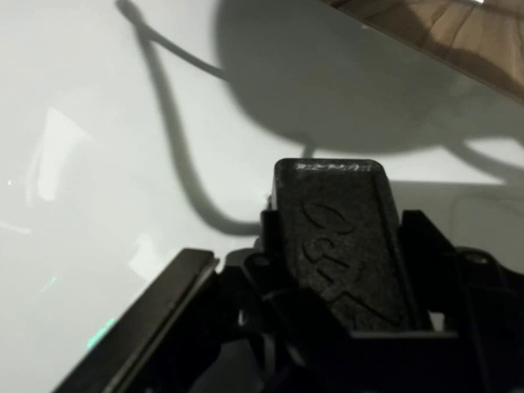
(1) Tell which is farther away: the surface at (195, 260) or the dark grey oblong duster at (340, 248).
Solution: The dark grey oblong duster at (340, 248), it's more distant.
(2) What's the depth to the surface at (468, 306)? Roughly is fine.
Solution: Roughly 0.10 m from the viewpoint.
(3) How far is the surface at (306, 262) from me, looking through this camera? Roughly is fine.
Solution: Estimated at 0.15 m.
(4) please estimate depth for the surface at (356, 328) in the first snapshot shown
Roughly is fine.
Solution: 0.14 m, roughly.
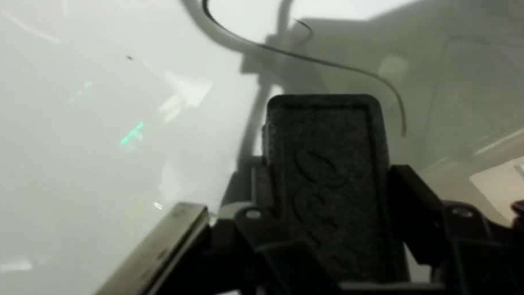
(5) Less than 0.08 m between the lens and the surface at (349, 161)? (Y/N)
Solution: N
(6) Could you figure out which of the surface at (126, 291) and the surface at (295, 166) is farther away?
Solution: Farther: the surface at (295, 166)
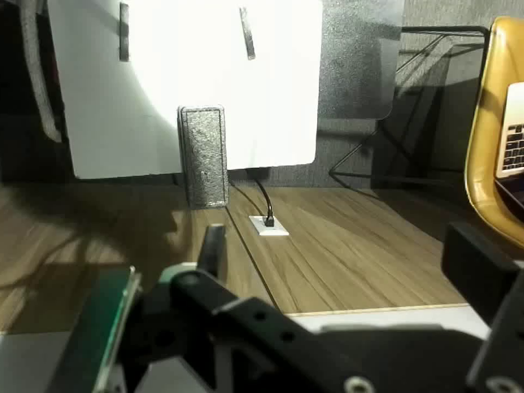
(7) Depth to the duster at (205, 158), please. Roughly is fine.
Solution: Approximately 0.47 m.
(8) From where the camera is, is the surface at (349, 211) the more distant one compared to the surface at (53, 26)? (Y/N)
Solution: Y
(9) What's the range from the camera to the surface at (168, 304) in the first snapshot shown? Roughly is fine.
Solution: Depth: 0.10 m.
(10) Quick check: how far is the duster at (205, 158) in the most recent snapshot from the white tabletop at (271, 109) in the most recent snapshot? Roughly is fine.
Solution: Just about 0.10 m.
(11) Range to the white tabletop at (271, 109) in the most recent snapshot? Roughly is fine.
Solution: I'd estimate 0.49 m.
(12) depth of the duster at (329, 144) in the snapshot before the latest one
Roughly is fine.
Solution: The depth is 0.17 m.
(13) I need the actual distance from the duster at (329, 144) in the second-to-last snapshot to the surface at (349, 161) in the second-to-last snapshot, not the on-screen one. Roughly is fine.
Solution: Close to 0.01 m.
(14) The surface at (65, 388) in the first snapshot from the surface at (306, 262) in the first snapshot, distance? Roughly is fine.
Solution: Looks like 0.09 m.
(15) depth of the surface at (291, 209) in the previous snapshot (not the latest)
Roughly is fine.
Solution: About 0.15 m.
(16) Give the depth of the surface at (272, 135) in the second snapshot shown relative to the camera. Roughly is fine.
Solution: 0.17 m, roughly.
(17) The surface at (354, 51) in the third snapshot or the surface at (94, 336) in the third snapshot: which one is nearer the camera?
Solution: the surface at (94, 336) in the third snapshot
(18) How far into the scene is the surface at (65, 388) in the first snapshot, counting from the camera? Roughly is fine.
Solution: 0.08 m, roughly.
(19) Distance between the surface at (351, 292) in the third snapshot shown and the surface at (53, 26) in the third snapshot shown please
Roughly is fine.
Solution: Straight line: 0.69 m.
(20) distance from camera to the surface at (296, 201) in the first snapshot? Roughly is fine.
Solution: That's 0.17 m.
